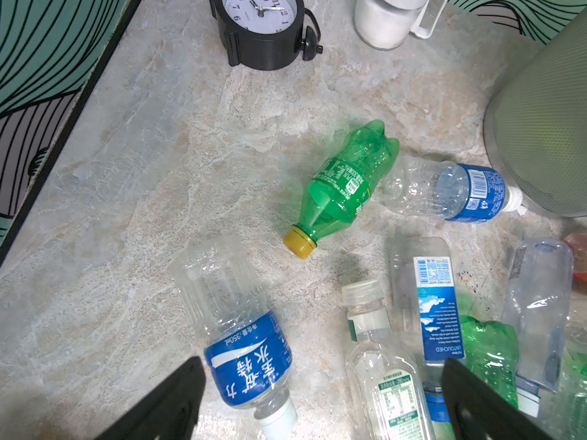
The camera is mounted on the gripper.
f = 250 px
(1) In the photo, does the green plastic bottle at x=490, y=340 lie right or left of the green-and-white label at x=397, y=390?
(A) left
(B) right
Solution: (B) right
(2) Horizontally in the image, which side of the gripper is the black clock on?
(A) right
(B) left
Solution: (B) left
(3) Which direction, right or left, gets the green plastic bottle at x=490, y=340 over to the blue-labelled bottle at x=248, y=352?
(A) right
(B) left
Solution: (B) left
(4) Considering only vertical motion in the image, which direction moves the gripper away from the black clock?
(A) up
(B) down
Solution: (B) down
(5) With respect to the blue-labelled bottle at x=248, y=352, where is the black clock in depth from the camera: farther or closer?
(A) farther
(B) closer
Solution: (A) farther
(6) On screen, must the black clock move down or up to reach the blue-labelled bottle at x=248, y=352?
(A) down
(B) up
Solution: (A) down
